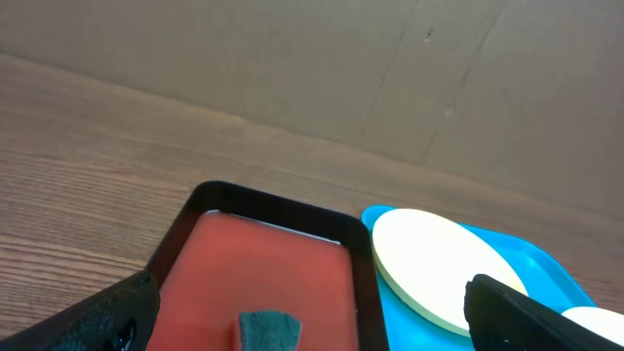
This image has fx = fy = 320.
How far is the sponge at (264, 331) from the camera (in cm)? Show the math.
Actual size ~ 4.6 cm
Opposite edges: (235, 331), (300, 331)
Apparent size = 300 - 235 = 65 px
Depth = focal length * actual size / apparent size = 320 * 4.6 / 65 = 22.6 cm
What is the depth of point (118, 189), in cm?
33.6
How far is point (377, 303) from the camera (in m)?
0.27
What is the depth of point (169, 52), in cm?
52.9
